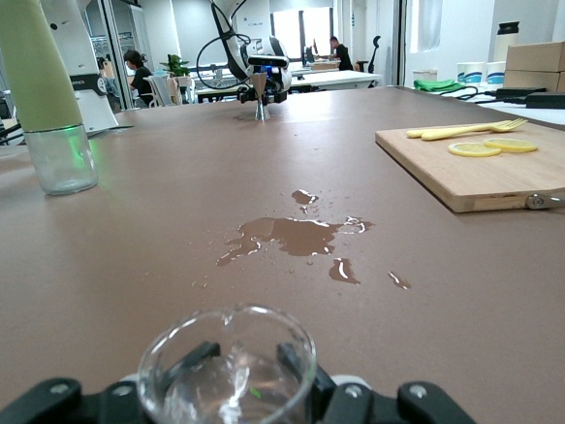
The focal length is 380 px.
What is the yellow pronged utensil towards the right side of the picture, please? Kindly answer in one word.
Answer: Fork
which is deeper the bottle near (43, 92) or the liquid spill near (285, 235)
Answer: The farther one is the bottle.
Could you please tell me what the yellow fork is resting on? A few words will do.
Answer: On the cutting board
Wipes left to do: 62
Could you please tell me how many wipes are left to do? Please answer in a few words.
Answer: 62 wipes left
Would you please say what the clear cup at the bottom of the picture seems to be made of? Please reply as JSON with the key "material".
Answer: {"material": "glass"}
